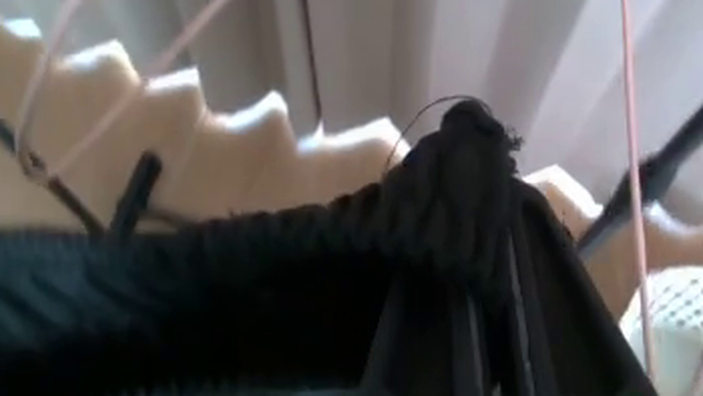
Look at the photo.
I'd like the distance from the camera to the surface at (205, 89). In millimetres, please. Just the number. 1351
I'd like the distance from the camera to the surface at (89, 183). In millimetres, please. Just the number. 1389
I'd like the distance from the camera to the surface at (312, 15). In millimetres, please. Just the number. 1032
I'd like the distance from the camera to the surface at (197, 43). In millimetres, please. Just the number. 1209
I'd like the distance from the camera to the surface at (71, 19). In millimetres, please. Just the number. 1354
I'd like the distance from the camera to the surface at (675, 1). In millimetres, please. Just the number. 831
